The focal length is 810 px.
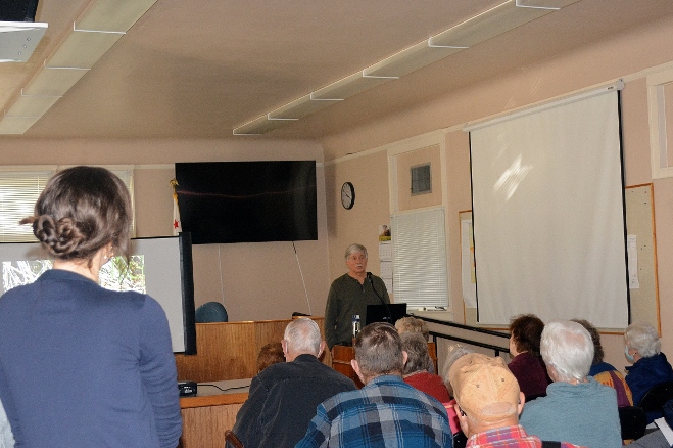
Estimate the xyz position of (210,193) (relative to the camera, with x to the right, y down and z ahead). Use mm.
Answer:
(-1610, -386, 10382)

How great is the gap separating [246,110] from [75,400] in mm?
7498

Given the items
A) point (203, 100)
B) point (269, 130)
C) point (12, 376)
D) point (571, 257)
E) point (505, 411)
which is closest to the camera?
point (12, 376)

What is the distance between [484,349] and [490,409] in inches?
244

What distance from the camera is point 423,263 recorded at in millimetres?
9111

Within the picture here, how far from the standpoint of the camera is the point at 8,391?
164 cm

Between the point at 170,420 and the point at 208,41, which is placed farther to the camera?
the point at 208,41

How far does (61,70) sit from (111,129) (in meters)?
3.27

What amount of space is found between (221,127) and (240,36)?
4.00m

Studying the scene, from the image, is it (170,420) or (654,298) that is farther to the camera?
(654,298)

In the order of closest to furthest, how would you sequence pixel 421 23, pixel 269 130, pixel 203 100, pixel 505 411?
1. pixel 505 411
2. pixel 421 23
3. pixel 203 100
4. pixel 269 130

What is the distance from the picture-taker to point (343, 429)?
8.27 ft

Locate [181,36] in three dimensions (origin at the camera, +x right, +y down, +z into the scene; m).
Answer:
(-1.13, -1.36, 5.90)

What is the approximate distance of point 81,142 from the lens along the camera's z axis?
33.8ft

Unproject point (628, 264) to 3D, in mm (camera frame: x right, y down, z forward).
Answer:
(2288, 317, 6411)

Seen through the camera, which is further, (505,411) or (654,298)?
(654,298)

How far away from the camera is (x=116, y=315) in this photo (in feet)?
5.22

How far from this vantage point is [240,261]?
1089cm

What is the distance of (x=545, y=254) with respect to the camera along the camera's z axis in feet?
23.7

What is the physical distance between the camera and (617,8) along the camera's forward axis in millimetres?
5653

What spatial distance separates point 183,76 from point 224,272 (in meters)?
4.17

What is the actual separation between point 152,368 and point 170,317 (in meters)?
3.56

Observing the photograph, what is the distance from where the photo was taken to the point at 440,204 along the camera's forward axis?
880 cm
